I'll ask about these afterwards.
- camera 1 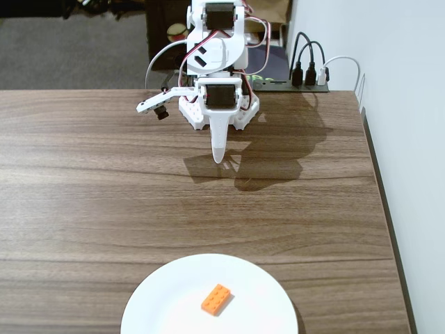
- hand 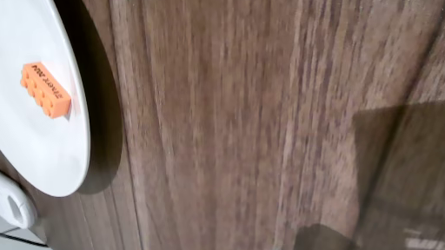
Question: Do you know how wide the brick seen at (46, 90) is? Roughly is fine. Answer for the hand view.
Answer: About 18 millimetres.

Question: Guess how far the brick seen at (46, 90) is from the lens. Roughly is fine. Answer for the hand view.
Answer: About 202 millimetres.

